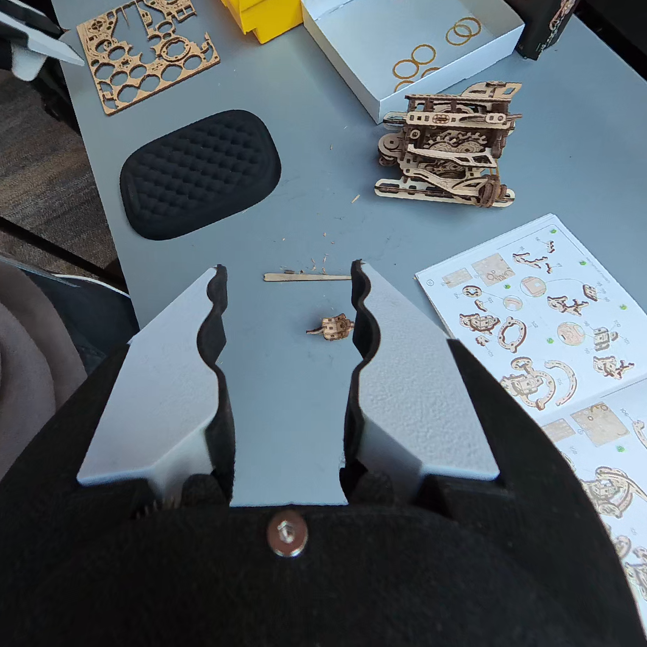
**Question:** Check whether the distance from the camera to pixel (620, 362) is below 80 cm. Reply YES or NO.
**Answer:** YES

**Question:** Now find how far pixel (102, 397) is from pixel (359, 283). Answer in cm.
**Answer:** Just about 8.8 cm.

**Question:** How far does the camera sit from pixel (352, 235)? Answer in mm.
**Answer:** About 349 mm from the camera.

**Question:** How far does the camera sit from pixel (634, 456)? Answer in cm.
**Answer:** It's roughly 29.1 cm from the lens.

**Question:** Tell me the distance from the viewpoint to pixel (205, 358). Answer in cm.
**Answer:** Approximately 8.9 cm.

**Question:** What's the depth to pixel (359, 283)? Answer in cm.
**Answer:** I'd estimate 12.7 cm.

